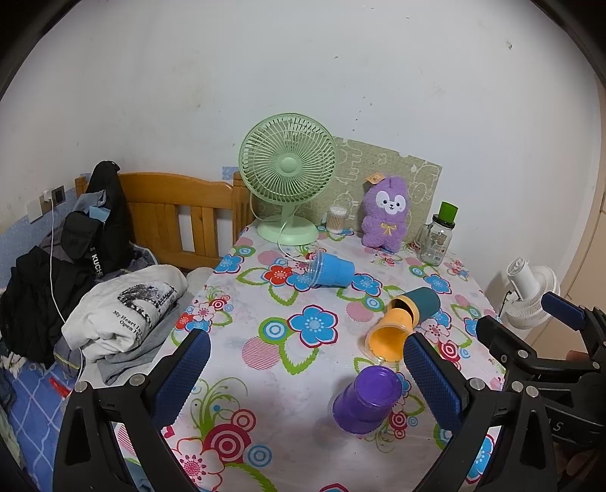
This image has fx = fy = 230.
> Depth order question: does the surface at (x=413, y=360) come after the surface at (x=503, y=244) going away from the camera?
a. Yes b. No
b
> In this picture, how far from the camera is the surface at (x=154, y=114)?
a. 114.8 centimetres b. 57.0 centimetres
b
> Can you tell if the surface at (x=345, y=148) is more than 33 centimetres away from the camera?
a. Yes b. No
a
